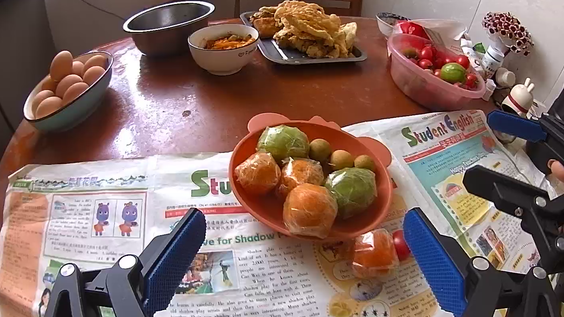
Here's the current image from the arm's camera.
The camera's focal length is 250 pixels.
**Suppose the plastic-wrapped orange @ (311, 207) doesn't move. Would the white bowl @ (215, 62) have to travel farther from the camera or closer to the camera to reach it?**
closer

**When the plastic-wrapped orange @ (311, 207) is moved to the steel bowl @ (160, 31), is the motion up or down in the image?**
up

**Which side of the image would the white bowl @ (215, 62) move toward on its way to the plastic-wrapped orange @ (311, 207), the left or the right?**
right

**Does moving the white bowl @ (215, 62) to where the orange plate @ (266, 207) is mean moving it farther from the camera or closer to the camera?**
closer

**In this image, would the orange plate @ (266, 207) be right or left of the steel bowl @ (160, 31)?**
right

